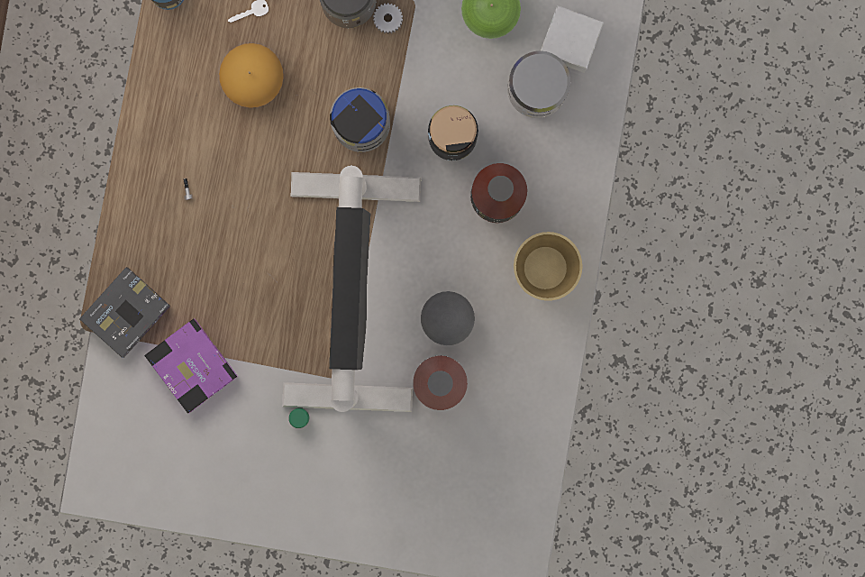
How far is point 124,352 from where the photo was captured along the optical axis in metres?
3.932

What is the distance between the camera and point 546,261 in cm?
395.9

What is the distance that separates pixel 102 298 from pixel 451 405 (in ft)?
1.502

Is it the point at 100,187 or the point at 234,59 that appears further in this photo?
the point at 100,187

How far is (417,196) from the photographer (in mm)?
3952

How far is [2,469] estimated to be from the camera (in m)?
4.871

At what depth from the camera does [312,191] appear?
3952mm

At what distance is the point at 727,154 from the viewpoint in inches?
192.12

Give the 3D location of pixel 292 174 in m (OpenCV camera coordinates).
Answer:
(-0.173, -0.141, 3.954)

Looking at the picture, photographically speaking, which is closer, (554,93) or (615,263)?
(554,93)

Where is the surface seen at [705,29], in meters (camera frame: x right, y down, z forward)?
(0.416, -0.395, 4.883)

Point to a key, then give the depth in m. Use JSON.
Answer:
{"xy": [254, 10], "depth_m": 3.965}

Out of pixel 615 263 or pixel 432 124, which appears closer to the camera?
pixel 432 124

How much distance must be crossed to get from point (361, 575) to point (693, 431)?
55.0 centimetres

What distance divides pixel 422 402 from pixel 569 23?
49.8 centimetres

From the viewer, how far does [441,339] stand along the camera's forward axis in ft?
12.824

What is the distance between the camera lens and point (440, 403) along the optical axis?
3.826 meters

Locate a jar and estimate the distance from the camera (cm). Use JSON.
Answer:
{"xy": [452, 132], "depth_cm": 382.8}

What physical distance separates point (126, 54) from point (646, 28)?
2.604 feet
